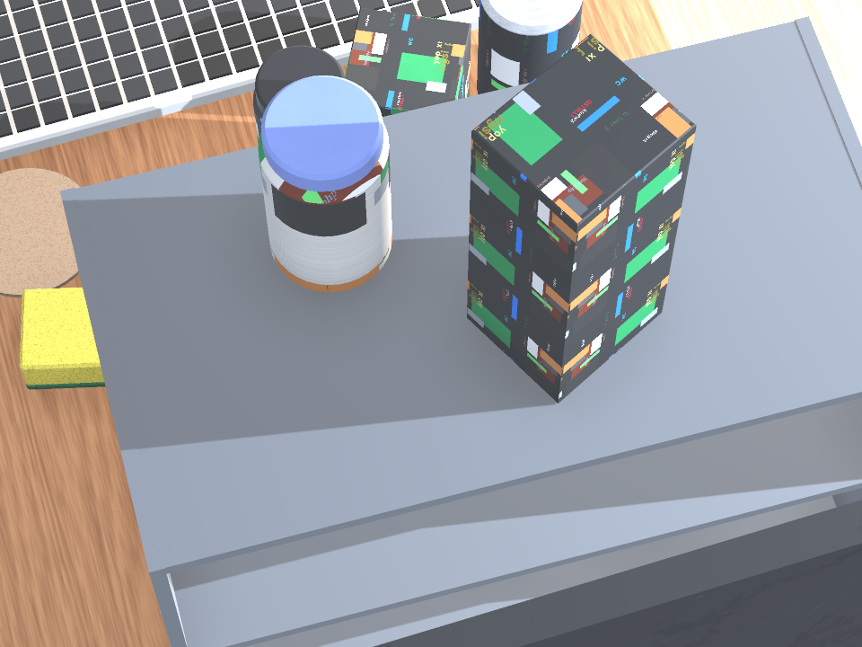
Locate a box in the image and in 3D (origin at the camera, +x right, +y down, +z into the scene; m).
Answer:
(575, 215), at (0.064, -0.048, 1.073)

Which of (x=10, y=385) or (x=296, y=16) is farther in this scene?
(x=296, y=16)

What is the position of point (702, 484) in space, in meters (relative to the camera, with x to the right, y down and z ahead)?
(0.153, 0.091, 1.365)

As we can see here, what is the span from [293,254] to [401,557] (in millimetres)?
205

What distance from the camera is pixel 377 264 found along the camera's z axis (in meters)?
1.259

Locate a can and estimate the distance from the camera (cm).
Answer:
(523, 39), 153.5 cm

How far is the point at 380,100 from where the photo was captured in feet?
4.669

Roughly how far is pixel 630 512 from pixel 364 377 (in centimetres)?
19.9

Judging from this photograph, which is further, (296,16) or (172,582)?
(296,16)

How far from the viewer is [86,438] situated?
1534mm

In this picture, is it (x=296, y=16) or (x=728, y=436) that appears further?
(x=296, y=16)

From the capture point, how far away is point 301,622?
4.360ft

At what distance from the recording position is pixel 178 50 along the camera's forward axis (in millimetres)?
1643

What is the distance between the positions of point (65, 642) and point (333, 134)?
0.450 metres

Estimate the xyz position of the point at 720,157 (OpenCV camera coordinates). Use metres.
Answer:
(0.156, -0.089, 1.305)

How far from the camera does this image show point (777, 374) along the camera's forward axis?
124.7 centimetres

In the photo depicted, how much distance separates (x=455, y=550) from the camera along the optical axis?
134.8cm

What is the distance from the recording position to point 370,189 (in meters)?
1.185

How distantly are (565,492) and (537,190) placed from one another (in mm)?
323
